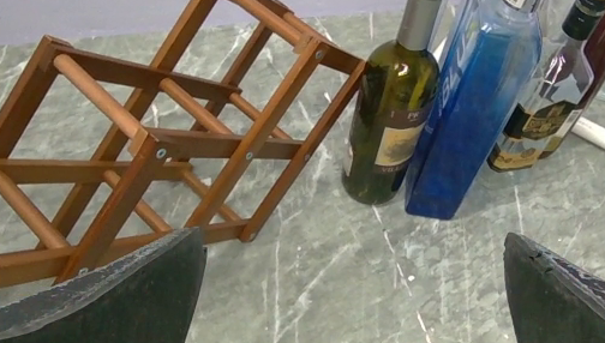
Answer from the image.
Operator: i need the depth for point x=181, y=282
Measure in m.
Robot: 0.138 m.
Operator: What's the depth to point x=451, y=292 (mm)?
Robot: 554 mm.
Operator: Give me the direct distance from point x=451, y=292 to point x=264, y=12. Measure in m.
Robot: 0.348 m.
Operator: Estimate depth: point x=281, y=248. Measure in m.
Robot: 0.574 m.
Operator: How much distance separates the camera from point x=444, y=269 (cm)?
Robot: 56.9 cm.
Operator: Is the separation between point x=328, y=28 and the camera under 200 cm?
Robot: Yes.
